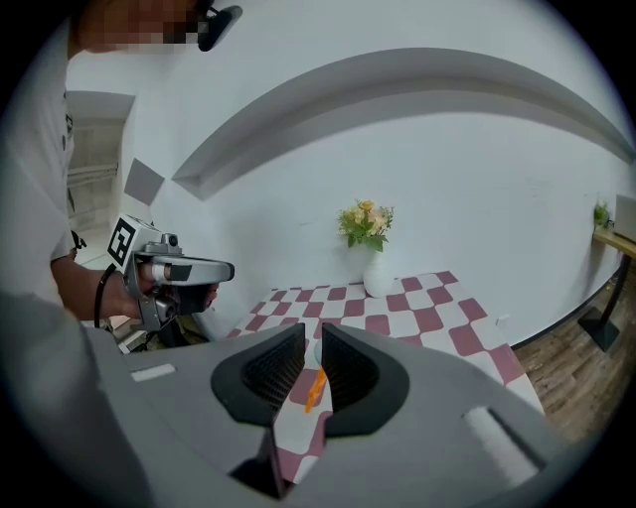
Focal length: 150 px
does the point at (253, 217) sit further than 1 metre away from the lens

No

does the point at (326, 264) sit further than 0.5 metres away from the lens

Yes

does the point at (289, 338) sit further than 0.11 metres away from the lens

No

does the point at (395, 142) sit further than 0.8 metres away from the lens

No

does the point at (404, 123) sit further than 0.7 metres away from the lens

No

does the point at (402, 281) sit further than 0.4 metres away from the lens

Yes

